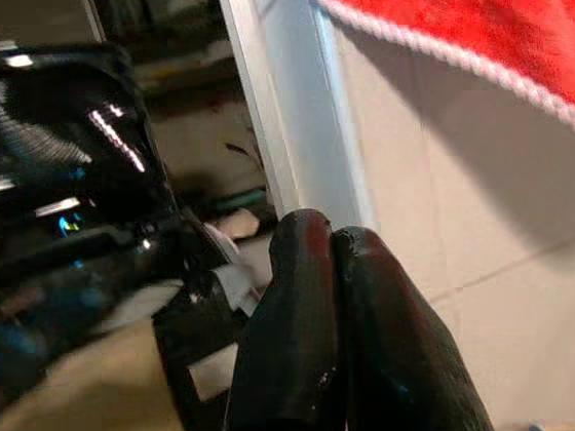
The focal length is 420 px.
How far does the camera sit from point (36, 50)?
2.580 ft

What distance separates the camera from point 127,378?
1.611ft

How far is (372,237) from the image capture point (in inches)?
3.45

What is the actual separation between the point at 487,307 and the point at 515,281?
0.118ft

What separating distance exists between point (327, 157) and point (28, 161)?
0.64 m

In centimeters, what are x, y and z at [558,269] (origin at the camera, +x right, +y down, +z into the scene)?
(24.9, 4.9, 37.7)

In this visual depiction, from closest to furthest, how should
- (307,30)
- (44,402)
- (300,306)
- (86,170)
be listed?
(300,306) < (307,30) < (44,402) < (86,170)

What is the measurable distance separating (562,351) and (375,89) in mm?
310

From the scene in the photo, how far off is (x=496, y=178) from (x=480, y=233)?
4.9 cm

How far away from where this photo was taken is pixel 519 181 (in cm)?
35.1

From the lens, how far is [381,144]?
12.33 inches

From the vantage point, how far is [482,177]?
341mm

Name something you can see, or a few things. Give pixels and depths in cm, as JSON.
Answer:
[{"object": "white upright post", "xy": [293, 91], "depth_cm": 38.0}, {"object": "red towel", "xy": [483, 22], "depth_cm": 21.4}]

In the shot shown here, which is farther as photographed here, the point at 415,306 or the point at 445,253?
the point at 445,253

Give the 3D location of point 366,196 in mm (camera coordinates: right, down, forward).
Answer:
(60, -15, 318)

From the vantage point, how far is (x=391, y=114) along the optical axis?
311 mm

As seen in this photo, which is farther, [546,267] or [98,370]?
[98,370]

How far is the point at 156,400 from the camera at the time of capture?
0.50m
